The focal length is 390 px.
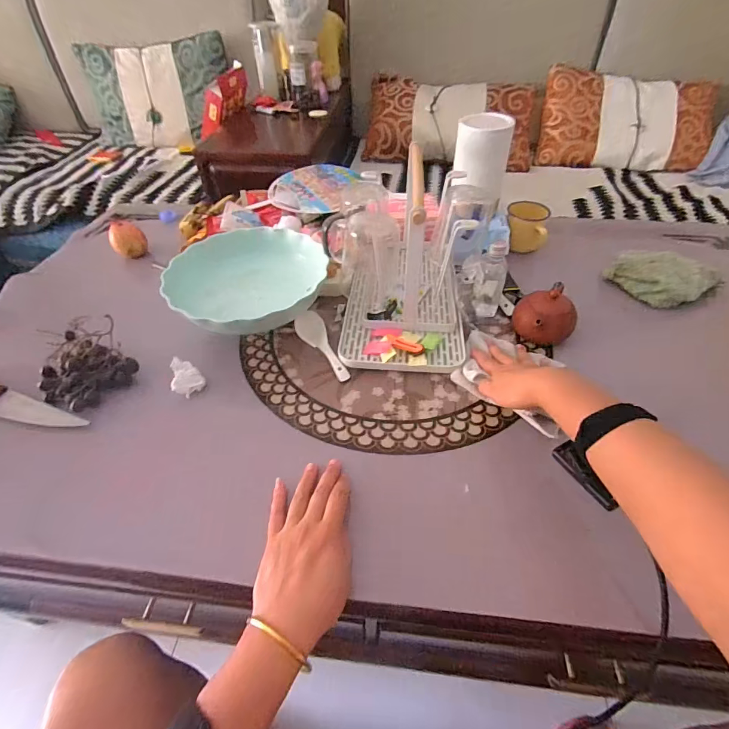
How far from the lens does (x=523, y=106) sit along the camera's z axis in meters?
1.24

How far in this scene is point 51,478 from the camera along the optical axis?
2.042ft

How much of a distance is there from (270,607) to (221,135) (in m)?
1.28

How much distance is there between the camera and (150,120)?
1.46 metres

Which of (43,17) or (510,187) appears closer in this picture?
(510,187)

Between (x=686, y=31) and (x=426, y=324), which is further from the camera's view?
(x=686, y=31)

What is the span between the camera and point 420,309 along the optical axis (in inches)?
23.97

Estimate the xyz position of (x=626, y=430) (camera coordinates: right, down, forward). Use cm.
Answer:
(20.7, 5.2, 30.5)

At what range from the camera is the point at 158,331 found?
1.835 feet

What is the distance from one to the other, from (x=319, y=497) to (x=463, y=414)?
210 millimetres

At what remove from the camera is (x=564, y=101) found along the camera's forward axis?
3.948 feet

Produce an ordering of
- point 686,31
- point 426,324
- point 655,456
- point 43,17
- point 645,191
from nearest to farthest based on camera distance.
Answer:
point 655,456
point 426,324
point 645,191
point 686,31
point 43,17

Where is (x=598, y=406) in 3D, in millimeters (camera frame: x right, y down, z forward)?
(203, 37, 335)

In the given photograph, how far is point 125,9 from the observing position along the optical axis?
57.90 inches

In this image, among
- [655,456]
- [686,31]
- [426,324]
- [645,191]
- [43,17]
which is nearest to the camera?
[655,456]

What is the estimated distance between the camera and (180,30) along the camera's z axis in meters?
1.53

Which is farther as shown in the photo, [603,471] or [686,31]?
[686,31]

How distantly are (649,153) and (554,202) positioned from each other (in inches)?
14.88

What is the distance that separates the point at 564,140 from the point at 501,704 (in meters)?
1.45

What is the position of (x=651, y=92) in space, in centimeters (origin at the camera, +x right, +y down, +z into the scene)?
(88.1, -83.5, 118.4)

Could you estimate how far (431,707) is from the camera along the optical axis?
2.235 ft

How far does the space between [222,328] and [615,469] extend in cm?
44.4

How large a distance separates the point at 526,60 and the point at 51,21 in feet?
5.74
